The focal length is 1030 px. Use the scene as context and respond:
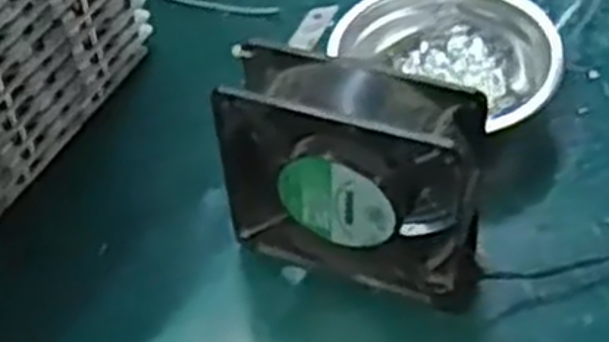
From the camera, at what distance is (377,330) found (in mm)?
528

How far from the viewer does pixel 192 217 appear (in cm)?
58.0

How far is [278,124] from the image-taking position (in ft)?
1.55

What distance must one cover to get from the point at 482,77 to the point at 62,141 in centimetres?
25.4

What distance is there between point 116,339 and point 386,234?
15.2 centimetres

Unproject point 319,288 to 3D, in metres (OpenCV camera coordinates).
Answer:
(0.007, 0.062, 0.548)

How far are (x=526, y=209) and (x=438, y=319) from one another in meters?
0.09

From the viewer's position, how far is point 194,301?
544 millimetres

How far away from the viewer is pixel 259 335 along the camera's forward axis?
0.53 m

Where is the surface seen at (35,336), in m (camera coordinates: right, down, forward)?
(-0.141, 0.087, 0.534)

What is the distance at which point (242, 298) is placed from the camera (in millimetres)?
544

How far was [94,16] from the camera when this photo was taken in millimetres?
603

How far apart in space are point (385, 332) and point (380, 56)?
0.19 metres

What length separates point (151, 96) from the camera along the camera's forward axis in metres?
0.65

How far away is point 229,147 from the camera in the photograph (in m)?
0.50

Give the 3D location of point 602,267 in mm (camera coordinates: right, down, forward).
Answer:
(147, 48, 536)
